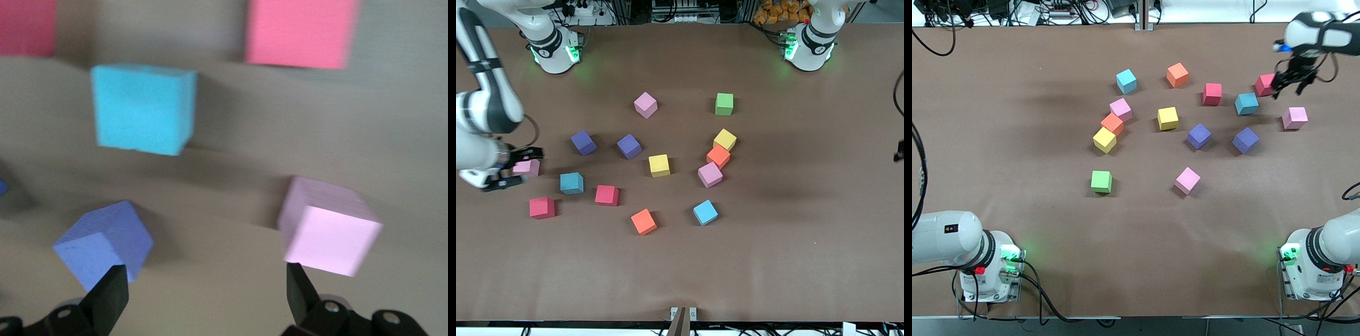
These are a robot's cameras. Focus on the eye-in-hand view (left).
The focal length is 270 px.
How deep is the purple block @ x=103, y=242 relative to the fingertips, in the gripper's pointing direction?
about 9 centimeters
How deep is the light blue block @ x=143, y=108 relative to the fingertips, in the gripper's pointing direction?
about 5 centimeters
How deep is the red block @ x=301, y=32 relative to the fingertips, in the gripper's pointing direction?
about 2 centimeters
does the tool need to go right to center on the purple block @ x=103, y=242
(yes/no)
no
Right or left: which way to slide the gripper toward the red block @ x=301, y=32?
right
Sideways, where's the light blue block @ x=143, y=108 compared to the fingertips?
5 centimeters left
